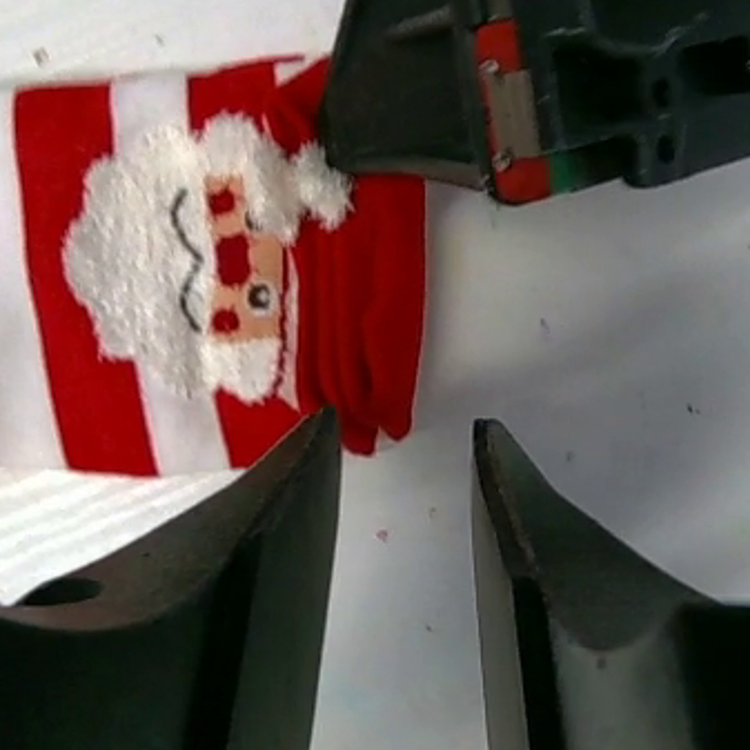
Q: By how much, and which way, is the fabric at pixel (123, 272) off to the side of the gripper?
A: left by 63 mm
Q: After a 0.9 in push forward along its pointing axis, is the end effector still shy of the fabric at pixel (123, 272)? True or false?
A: true
